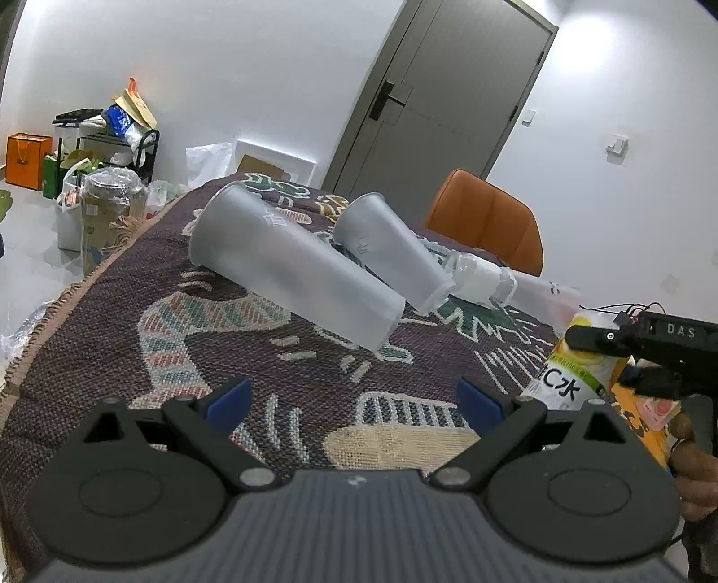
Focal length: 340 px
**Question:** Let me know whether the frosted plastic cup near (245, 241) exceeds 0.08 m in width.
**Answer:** No.

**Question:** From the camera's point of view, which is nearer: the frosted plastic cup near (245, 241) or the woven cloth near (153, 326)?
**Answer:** woven cloth

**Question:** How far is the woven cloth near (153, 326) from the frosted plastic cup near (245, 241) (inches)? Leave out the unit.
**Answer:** 3.9

